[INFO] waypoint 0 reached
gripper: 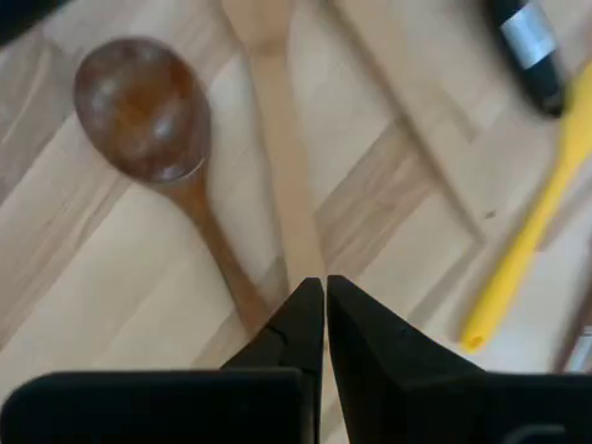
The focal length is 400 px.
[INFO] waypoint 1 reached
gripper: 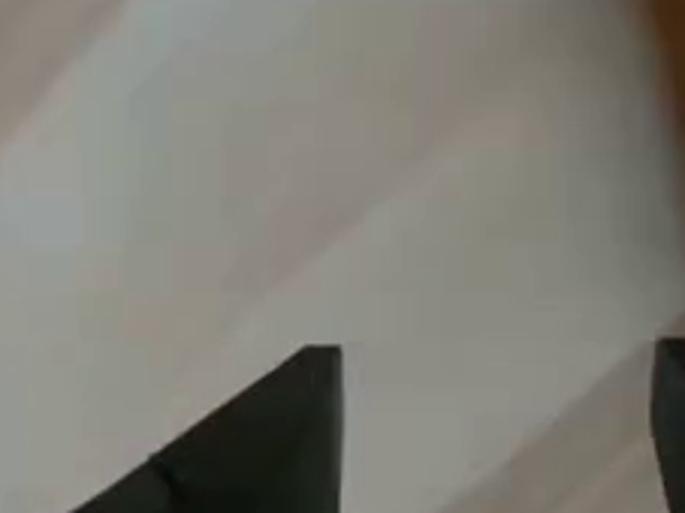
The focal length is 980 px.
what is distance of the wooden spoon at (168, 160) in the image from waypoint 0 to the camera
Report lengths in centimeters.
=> I'd say 19.5 centimetres.
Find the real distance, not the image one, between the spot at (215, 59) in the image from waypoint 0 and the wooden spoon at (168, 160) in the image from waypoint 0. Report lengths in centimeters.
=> approx 5.7 centimetres
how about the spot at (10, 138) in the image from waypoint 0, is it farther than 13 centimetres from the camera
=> Yes.
